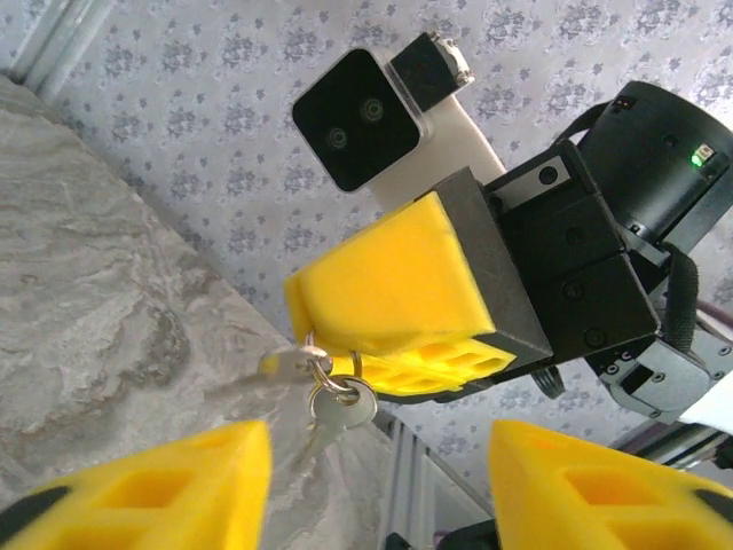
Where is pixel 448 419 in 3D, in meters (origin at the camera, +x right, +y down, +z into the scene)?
(0.129, 0.221, 0.683)

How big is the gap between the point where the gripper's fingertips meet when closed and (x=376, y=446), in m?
0.579

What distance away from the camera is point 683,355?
0.585ft

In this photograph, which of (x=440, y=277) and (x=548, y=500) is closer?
(x=548, y=500)

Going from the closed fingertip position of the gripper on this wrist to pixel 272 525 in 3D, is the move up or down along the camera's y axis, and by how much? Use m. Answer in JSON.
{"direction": "down", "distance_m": 0.199}

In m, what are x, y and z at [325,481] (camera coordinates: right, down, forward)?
(-0.043, 0.235, 0.508)

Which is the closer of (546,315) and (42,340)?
(546,315)

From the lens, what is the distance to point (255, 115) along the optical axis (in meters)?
0.599

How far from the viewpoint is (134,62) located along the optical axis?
1.996 ft

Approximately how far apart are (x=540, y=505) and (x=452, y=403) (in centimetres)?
64.0

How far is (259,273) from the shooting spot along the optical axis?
26.01 inches

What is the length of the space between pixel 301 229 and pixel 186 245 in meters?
0.158

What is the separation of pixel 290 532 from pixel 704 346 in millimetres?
382

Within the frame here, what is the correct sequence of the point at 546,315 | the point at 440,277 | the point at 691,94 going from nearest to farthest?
the point at 440,277 → the point at 546,315 → the point at 691,94

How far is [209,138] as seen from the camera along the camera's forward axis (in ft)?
2.031

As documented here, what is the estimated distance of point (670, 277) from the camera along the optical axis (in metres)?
0.181

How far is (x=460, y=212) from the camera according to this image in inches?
4.15

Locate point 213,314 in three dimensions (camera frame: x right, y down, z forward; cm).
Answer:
(-18.7, 4.9, 55.6)

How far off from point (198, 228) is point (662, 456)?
0.722 m

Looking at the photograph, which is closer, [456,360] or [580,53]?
[456,360]

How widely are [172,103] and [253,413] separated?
1.412 ft

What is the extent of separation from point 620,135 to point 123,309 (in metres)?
0.453

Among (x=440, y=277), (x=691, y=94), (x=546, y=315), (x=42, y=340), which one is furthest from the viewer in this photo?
(x=691, y=94)

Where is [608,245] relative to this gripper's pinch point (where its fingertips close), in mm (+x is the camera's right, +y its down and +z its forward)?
(69, -43, 36)

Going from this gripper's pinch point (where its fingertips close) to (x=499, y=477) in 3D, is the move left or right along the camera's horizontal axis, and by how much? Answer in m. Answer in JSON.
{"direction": "right", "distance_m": 0.024}

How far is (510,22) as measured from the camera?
1.764 feet

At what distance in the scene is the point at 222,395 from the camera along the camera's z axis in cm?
47.7
